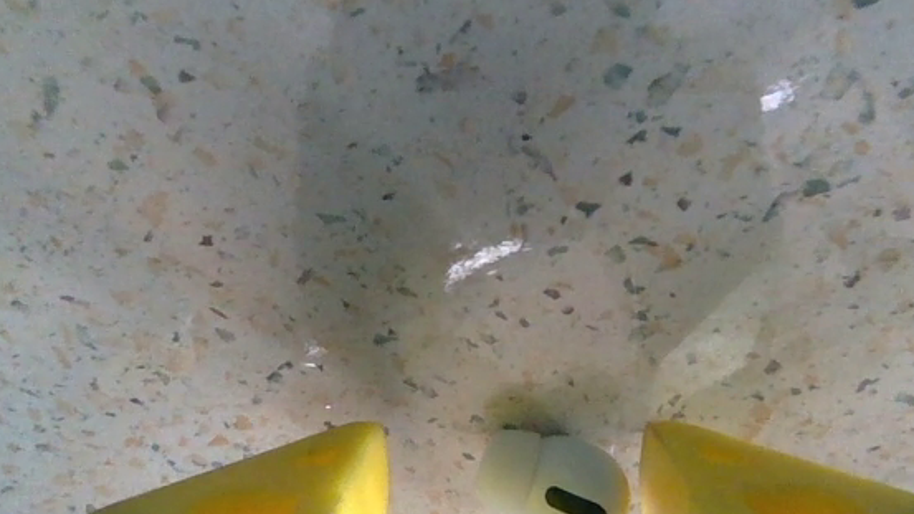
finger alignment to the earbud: Right by 5 millimetres, down by 2 millimetres.
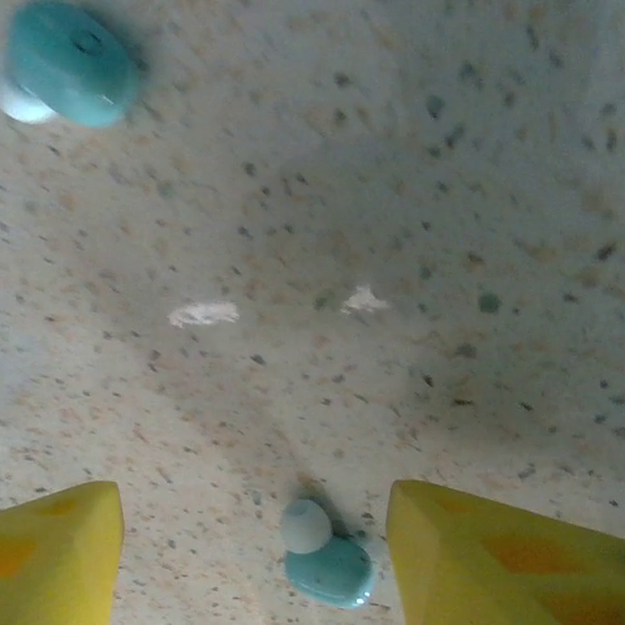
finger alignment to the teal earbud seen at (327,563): Right by 18 millimetres, down by 33 millimetres.
